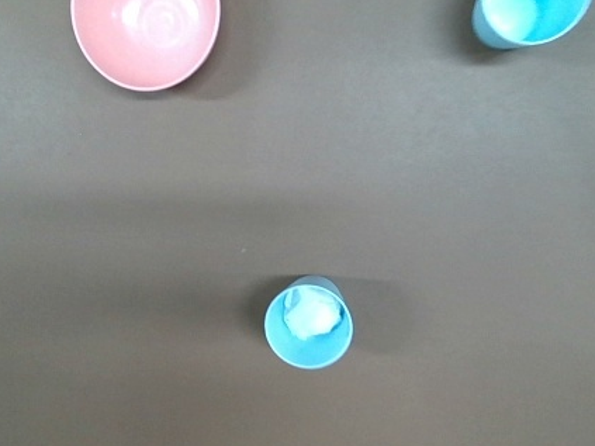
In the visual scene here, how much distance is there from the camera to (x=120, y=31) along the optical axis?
51.7 centimetres

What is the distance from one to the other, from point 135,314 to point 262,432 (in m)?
0.190

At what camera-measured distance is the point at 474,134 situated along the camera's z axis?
51.5 centimetres

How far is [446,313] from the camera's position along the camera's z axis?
1.778ft

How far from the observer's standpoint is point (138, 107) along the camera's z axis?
0.544m

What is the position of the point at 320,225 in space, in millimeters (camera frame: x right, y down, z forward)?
(22, 4, 542)

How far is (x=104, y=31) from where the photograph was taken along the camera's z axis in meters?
0.508

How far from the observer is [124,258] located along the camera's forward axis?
56.9cm

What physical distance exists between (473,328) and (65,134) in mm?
458

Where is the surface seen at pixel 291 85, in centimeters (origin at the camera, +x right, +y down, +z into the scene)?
(-0.6, -12.9, 52.5)

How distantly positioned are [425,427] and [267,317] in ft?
0.695

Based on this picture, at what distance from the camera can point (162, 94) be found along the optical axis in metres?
0.540

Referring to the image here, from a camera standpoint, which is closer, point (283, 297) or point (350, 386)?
point (283, 297)

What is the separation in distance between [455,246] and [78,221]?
38.7 cm

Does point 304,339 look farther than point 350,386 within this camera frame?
No

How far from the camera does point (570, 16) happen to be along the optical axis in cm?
44.1

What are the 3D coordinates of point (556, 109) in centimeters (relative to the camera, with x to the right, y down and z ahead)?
(23.0, -10.1, 50.4)

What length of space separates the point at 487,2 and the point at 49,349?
0.566 m

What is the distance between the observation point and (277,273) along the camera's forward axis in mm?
555

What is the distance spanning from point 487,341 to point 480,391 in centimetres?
5.5

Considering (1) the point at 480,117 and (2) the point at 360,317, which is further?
(2) the point at 360,317
